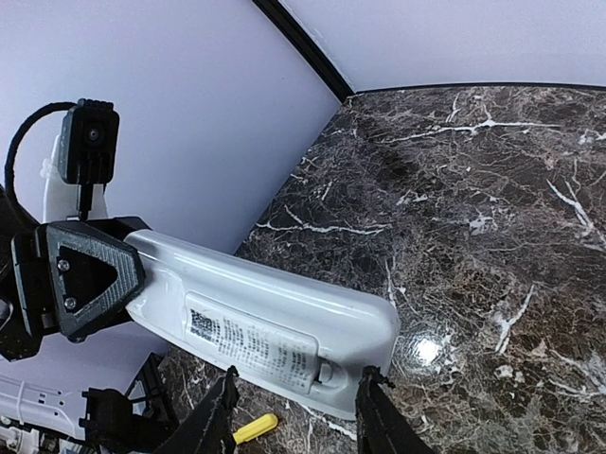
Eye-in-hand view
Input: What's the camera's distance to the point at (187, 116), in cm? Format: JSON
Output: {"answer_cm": 54.8}
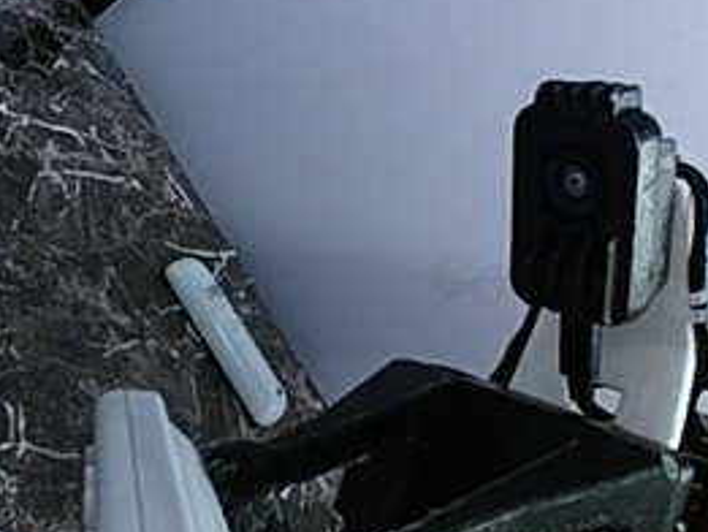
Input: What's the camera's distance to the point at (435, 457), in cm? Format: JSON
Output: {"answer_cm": 23.0}
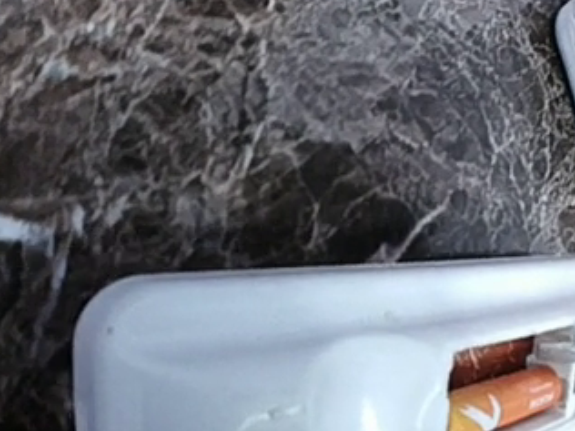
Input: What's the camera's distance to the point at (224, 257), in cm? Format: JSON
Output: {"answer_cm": 10.0}
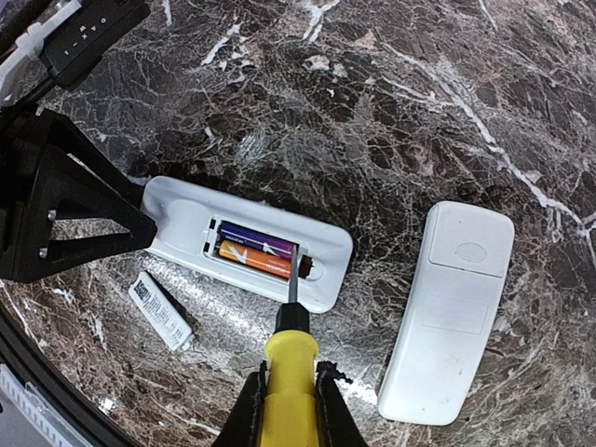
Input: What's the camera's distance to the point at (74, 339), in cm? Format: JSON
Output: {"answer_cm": 22.2}
